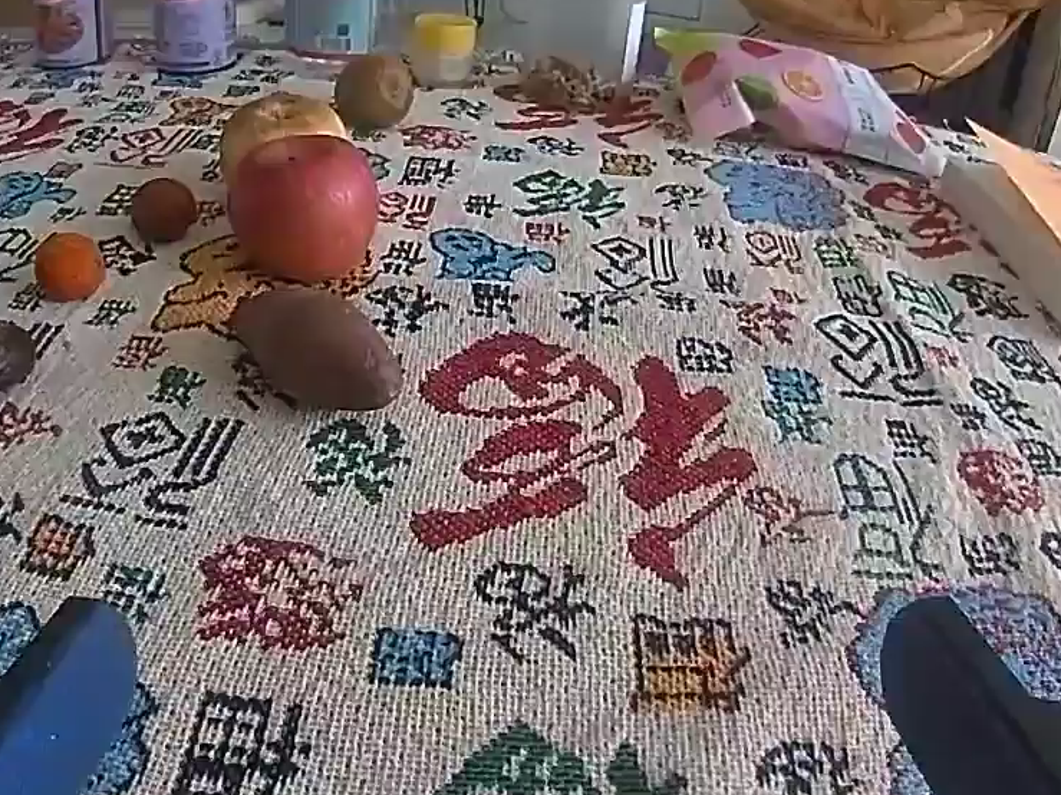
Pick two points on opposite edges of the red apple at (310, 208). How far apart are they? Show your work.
Physical span ≈ 6.4 cm
Edge pixels: (228, 208), (376, 208)
Apparent span = 376 - 228 = 148 px
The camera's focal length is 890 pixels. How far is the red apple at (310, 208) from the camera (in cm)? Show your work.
Depth = focal length × physical span / apparent span = 890 × 6.4 / 148 = 38.5 cm
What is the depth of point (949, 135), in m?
0.69
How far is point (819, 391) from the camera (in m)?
0.35
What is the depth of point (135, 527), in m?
0.26
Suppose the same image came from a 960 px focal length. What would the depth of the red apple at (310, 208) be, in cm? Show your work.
Depth = focal length × physical span / apparent span = 960 × 6.4 / 148 = 41.5 cm
